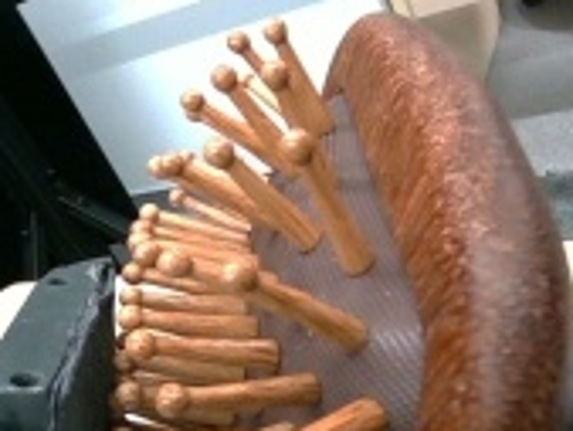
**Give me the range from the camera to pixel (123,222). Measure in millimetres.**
approx. 1497 millimetres

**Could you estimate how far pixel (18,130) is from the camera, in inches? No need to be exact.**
approx. 56 inches

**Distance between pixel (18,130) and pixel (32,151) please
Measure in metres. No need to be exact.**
approx. 0.05 metres

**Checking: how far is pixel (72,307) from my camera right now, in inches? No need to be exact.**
approx. 3 inches

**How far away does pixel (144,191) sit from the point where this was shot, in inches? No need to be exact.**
approx. 71 inches

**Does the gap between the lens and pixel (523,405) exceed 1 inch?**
yep

